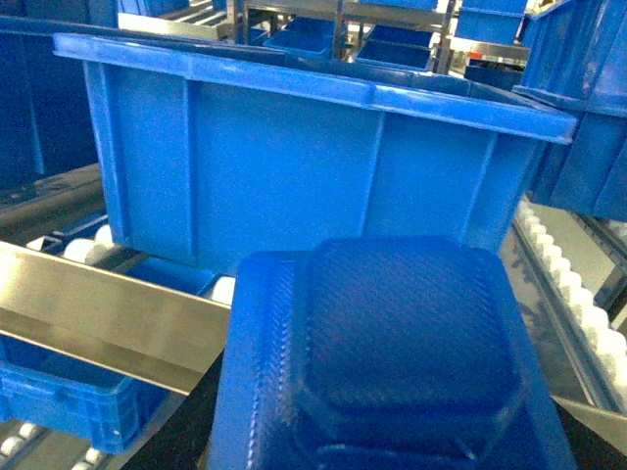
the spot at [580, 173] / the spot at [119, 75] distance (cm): 66.8
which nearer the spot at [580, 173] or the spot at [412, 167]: spot at [412, 167]
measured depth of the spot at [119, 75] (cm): 27.1
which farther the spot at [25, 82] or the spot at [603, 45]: spot at [603, 45]
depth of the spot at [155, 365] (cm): 30.8
